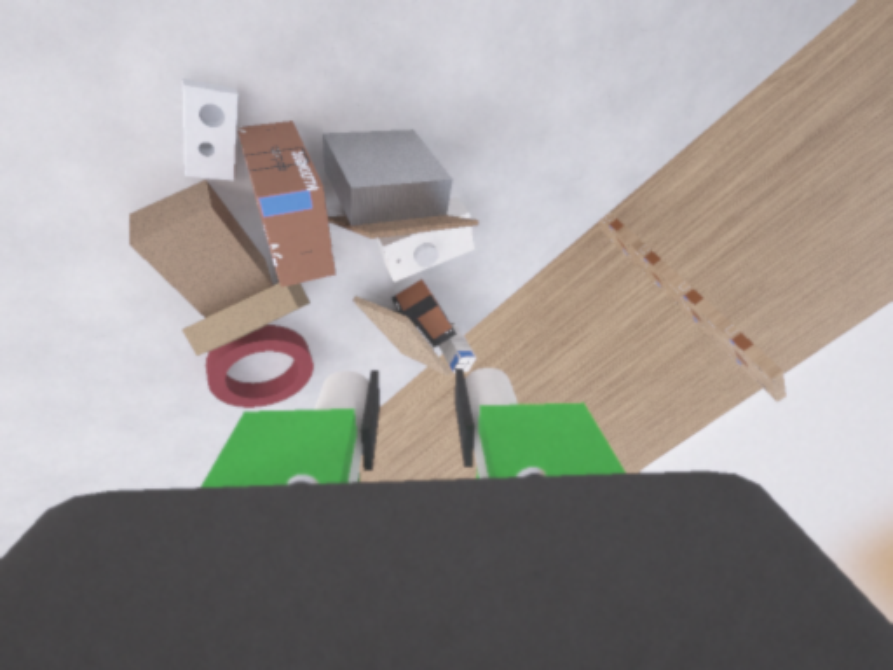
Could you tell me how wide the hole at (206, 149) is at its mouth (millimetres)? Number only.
11
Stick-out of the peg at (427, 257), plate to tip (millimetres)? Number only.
9
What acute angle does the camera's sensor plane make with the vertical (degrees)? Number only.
37
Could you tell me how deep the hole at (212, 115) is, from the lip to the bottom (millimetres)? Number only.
11
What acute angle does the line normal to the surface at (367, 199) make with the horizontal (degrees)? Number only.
90
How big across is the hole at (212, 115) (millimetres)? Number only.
17
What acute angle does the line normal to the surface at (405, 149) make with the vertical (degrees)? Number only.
90
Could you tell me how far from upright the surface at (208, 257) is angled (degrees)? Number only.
90
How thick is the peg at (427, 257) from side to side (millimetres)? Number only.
24
